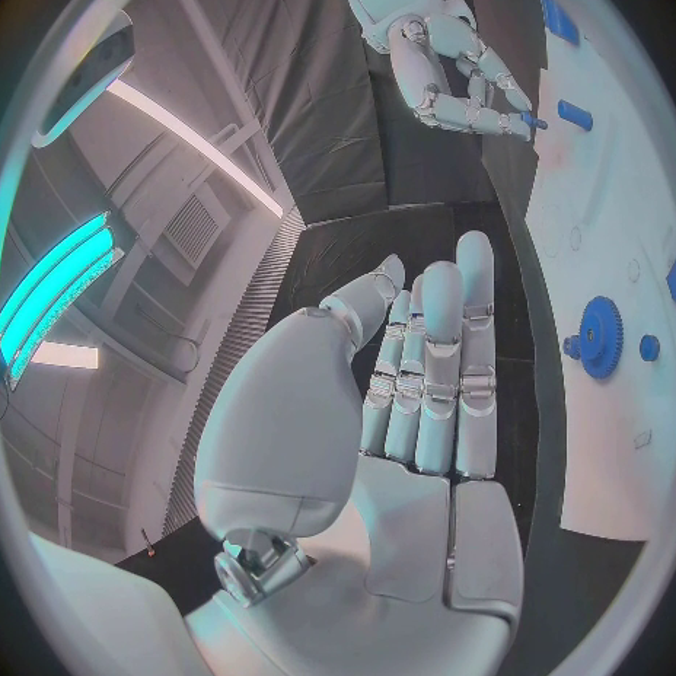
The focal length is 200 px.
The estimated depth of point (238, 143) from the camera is 1.55 metres.
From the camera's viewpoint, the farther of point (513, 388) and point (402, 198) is point (402, 198).
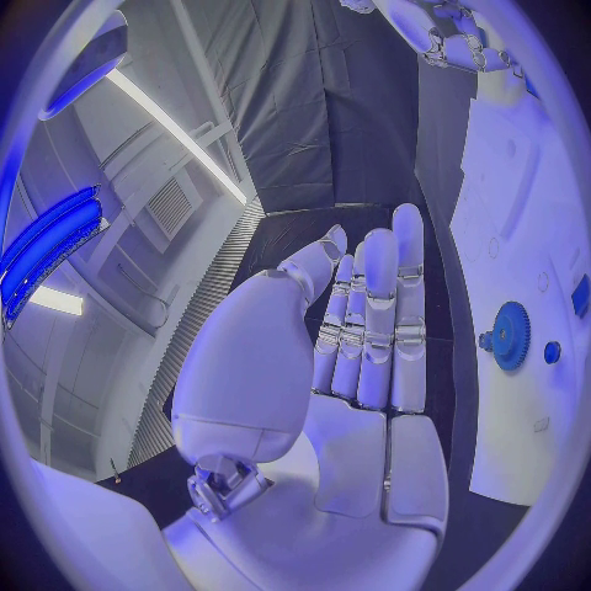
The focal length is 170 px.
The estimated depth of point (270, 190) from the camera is 1.38 metres.
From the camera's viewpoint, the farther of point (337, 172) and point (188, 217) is point (188, 217).
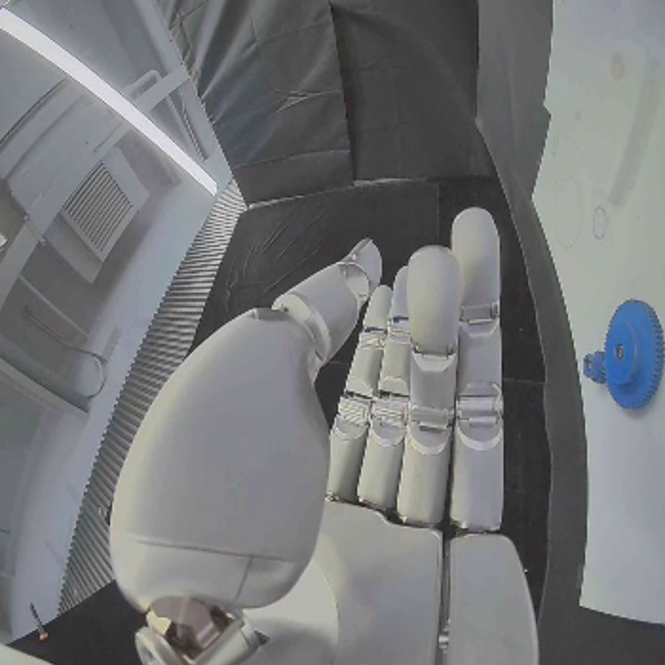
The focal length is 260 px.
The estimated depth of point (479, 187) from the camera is 1.18 metres.
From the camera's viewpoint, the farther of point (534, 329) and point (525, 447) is point (534, 329).
